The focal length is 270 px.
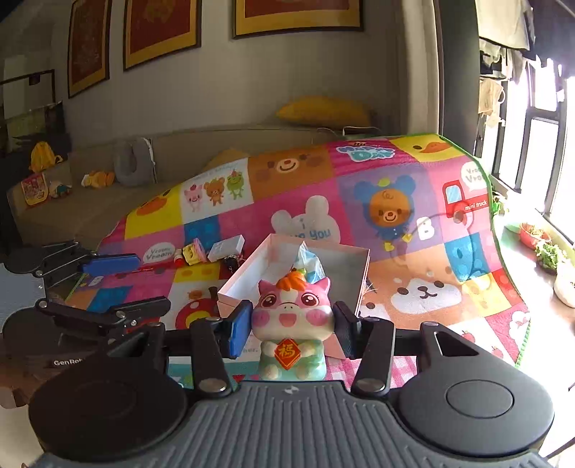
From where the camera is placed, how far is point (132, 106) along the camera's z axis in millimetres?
1462

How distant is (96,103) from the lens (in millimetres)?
1523

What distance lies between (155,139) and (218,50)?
631 mm

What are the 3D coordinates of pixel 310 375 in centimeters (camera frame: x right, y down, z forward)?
(0.8, 5.8, 10.9)

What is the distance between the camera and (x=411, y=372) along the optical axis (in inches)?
12.55

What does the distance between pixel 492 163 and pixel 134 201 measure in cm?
362.6

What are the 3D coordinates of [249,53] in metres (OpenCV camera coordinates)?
(-0.233, -1.033, 1.173)

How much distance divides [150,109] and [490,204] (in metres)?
1.872

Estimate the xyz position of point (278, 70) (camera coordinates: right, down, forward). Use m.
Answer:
(-0.072, -0.905, 1.187)

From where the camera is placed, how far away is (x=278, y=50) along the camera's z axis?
113.6cm

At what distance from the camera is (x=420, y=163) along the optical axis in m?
0.525

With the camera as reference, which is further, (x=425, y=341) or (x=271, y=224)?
(x=271, y=224)

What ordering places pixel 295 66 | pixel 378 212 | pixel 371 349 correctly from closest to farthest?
pixel 371 349 → pixel 378 212 → pixel 295 66

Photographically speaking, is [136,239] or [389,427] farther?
[136,239]

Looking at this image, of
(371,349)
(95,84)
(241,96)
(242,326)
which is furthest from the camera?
(95,84)

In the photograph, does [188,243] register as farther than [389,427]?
Yes

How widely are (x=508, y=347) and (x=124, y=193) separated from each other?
1.731m

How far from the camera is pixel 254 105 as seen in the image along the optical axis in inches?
50.91

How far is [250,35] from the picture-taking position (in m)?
1.117

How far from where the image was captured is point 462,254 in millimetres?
511

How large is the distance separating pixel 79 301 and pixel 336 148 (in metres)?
0.702

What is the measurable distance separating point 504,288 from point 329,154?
50.7cm

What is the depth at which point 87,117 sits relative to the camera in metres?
1.598
